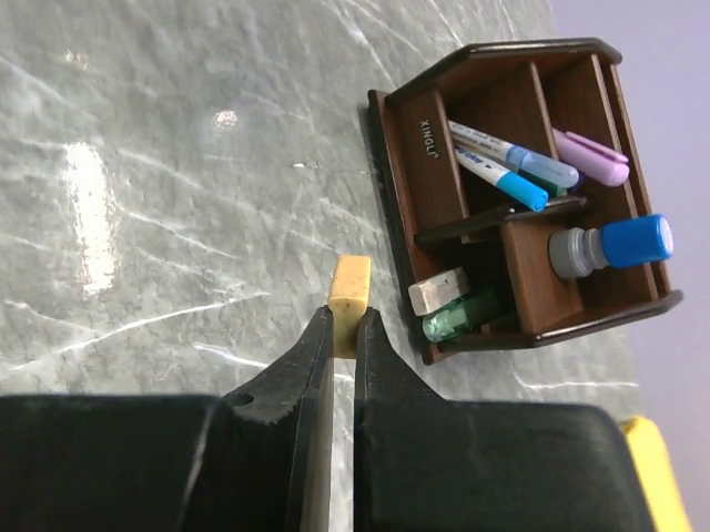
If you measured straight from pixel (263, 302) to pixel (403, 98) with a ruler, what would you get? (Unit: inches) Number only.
6.8
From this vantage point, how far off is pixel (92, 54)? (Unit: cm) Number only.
20.2
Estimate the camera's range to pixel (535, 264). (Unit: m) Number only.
0.272
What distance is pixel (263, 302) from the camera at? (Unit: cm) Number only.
23.8
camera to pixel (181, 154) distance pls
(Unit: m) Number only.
0.222
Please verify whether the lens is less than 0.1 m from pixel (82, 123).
No.
